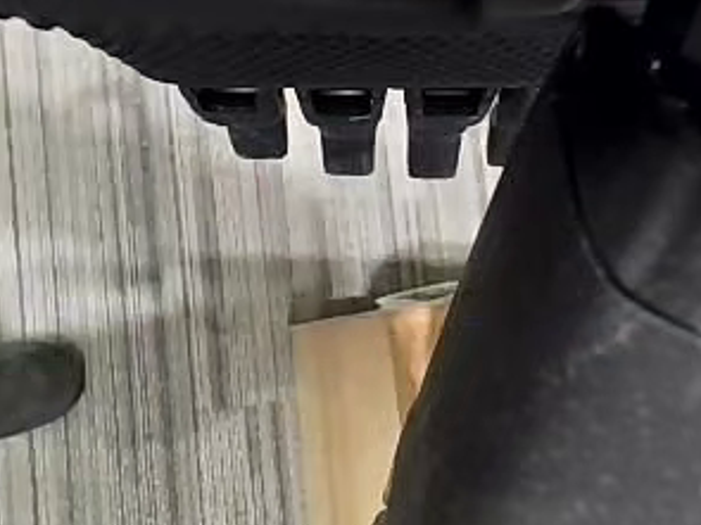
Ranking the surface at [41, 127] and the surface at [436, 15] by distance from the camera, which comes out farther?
the surface at [41, 127]

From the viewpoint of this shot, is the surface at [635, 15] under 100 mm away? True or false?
true

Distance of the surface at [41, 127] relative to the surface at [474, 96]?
approx. 521 mm

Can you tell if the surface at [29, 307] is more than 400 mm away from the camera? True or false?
true

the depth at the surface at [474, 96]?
approx. 116 mm

